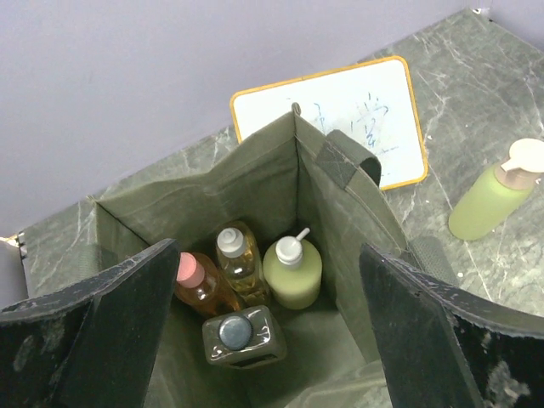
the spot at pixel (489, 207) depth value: 44.1 centimeters
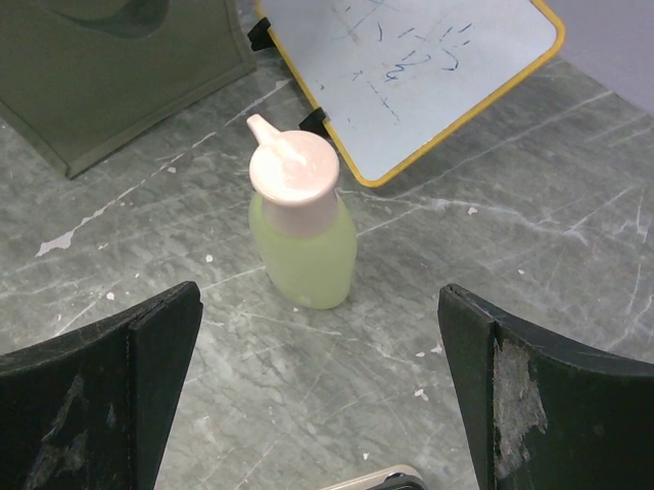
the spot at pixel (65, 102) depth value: 37.2 centimeters
